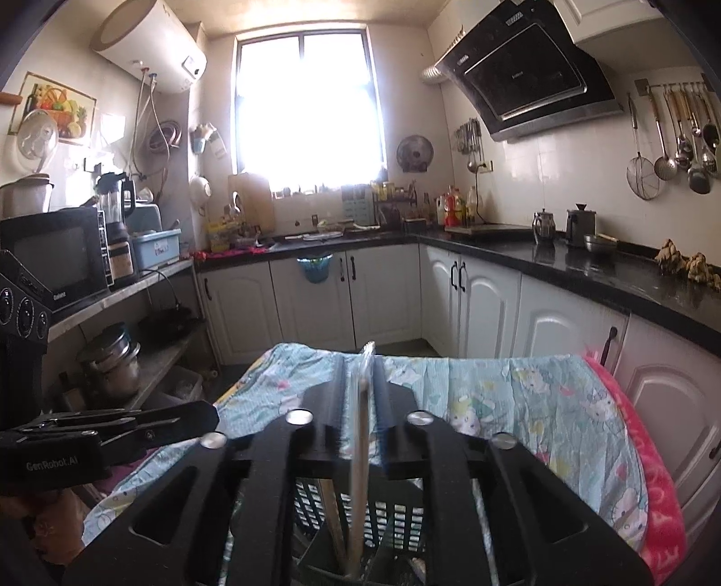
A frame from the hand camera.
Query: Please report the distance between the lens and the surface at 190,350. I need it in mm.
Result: 1349
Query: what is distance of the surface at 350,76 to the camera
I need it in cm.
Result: 171.0
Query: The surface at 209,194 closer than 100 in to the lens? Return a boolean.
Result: true
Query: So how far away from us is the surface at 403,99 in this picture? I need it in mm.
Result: 1748
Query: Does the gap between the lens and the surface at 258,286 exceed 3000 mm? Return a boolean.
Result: false
